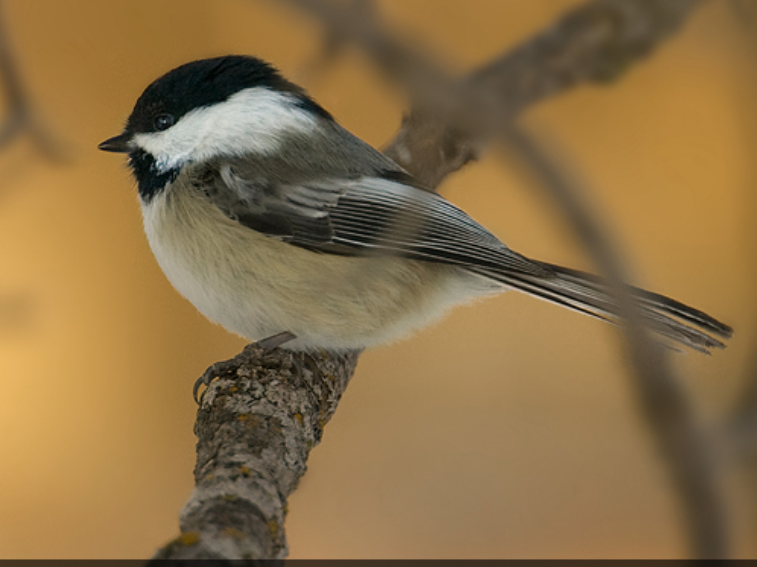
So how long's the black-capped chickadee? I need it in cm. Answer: 12.7 centimeters
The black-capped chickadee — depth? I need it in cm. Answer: 28.5 centimeters
